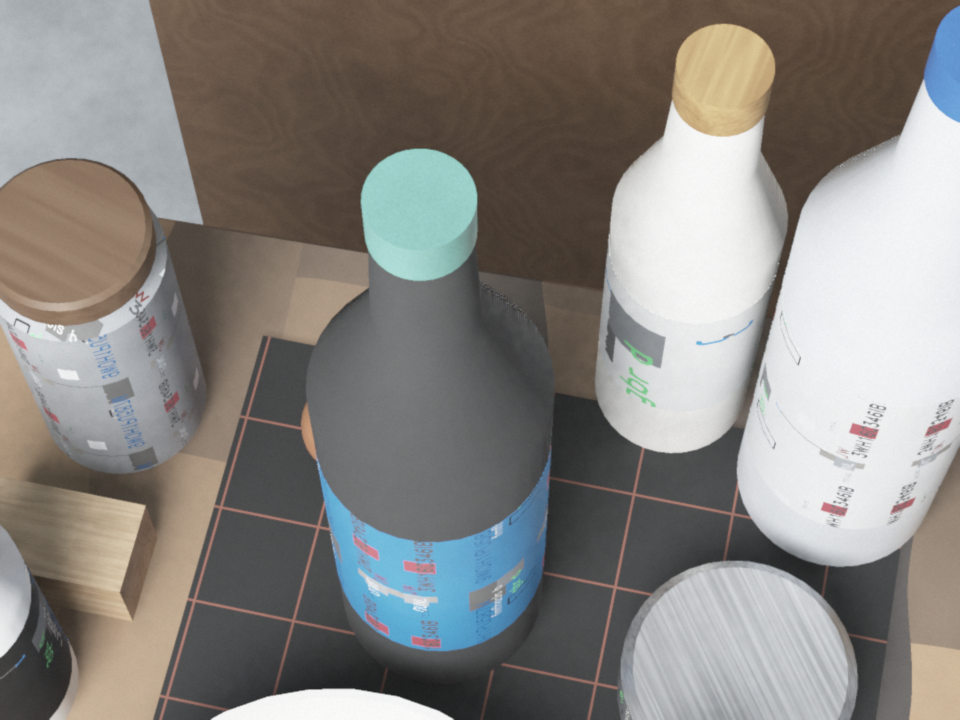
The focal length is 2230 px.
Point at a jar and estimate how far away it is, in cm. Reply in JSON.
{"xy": [97, 316], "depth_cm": 75.1}
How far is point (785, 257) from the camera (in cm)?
151.0
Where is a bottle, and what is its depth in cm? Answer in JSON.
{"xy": [433, 436], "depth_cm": 64.7}
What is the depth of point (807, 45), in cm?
128.1
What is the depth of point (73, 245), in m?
0.750
